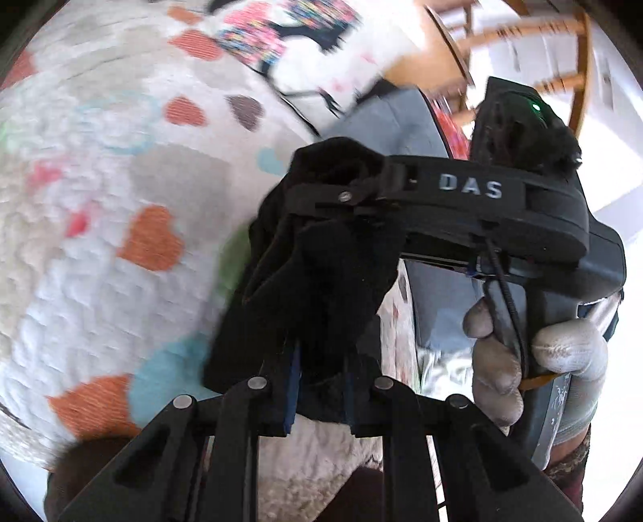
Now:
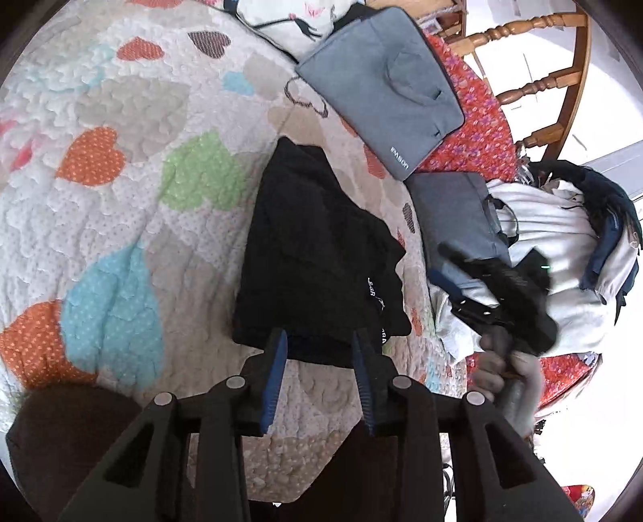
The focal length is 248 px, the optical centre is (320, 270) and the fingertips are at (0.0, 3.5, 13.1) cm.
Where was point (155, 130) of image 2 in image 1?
[204, 214]
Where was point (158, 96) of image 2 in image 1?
[203, 174]
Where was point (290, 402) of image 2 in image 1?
[308, 452]
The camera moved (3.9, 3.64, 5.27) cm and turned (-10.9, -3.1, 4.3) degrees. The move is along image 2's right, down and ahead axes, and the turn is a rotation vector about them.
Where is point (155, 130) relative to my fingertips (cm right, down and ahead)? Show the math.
Same point in image 1: (204, 214)
Lens distortion: too large to triangulate
Depth ≈ 15.2 cm
Right of the camera ≈ -14.1 cm
Down from the camera ≈ -12.0 cm
From the fingertips = (right, down, depth) − fingertips = (-14.1, -12.0, 15.2) − (0.0, 3.5, 13.1) = (-14.1, -15.5, 2.1) cm
Would closing now pinch that exact spot? no
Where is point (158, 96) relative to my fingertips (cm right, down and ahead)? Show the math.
Same point in image 1: (203, 174)
Lens distortion: too large to triangulate
Depth ≈ 15.6 cm
Right of the camera ≈ -15.7 cm
Down from the camera ≈ -16.8 cm
From the fingertips = (right, down, depth) − fingertips = (-15.7, -16.8, 15.6) − (0.0, 3.5, 13.1) = (-15.7, -20.3, 2.5) cm
Would closing now pinch that exact spot? no
